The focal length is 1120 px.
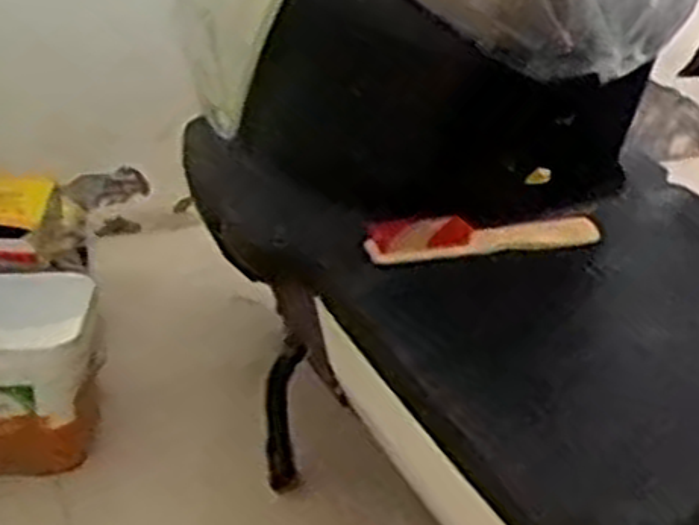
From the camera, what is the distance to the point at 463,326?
3.356ft

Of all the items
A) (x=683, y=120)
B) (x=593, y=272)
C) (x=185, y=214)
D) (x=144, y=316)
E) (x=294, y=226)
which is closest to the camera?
(x=294, y=226)

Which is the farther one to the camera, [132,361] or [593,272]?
[132,361]

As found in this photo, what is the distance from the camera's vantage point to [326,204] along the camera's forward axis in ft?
3.124

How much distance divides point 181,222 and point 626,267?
3.717 feet

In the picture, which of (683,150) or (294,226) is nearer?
(294,226)

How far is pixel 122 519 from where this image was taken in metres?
1.318

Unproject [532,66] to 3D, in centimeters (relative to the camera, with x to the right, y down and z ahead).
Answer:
(14.4, -15.4, 87.8)

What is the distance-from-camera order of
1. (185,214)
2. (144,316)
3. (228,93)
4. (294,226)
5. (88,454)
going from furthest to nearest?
(185,214) > (144,316) > (88,454) > (228,93) > (294,226)

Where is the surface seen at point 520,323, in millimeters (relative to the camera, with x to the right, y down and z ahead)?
(160, 58, 1049)

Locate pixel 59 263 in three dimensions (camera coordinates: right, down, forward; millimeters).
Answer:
(-399, 1, 1529)

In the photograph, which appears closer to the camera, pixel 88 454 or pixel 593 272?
pixel 593 272

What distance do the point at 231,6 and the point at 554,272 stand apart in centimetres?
38.8

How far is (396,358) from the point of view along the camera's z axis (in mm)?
1005

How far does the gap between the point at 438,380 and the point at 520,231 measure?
0.156 m

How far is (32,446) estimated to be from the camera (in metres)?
1.310

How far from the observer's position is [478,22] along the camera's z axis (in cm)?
85.8

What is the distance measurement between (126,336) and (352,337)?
1.912 ft

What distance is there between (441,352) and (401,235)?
12.4cm

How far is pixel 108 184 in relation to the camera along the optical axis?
1943 mm

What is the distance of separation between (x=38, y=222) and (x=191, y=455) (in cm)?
41.2

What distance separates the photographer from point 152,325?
153.2cm

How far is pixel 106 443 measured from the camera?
1.363m
